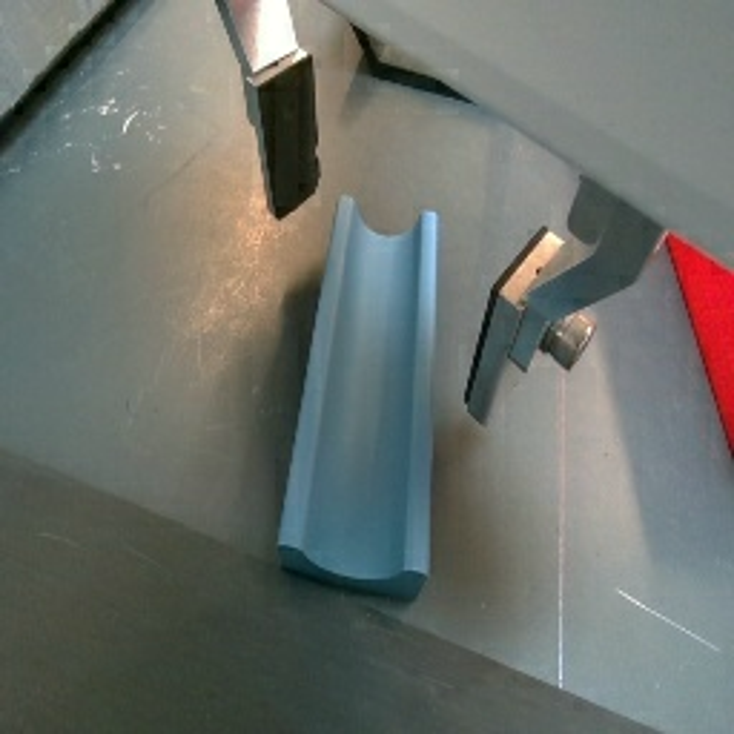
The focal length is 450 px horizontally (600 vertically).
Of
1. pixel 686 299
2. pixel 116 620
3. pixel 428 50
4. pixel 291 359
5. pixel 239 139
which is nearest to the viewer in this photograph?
pixel 428 50

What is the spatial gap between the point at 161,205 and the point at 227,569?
0.422 ft

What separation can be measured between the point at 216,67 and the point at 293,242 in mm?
109

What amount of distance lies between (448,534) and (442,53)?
0.339 ft

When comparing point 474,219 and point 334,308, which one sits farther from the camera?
point 474,219

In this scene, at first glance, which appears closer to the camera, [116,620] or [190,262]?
[116,620]

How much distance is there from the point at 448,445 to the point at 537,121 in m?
0.100

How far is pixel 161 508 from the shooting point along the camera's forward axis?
134 millimetres

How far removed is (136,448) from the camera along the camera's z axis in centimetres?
14.2

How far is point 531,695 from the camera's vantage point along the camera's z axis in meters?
0.111

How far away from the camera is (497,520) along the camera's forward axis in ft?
0.459

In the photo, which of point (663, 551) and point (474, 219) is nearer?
point (663, 551)

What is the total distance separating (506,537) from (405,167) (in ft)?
0.444

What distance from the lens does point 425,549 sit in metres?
0.112

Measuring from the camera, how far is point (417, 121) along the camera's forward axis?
22.8cm

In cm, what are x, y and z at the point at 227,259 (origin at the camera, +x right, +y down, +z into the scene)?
(-5.2, -3.2, 17.9)

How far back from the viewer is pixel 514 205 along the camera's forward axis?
20.6 cm

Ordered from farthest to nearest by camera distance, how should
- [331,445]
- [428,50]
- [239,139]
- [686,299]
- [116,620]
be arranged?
[239,139]
[686,299]
[331,445]
[116,620]
[428,50]

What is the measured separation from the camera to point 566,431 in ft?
0.510

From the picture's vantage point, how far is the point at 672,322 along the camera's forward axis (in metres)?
0.181

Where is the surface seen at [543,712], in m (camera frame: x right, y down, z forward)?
(0.044, 0.062, 0.106)

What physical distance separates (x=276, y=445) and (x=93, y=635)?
69 mm

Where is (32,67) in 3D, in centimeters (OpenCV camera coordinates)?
(-15.2, -10.5, 20.6)
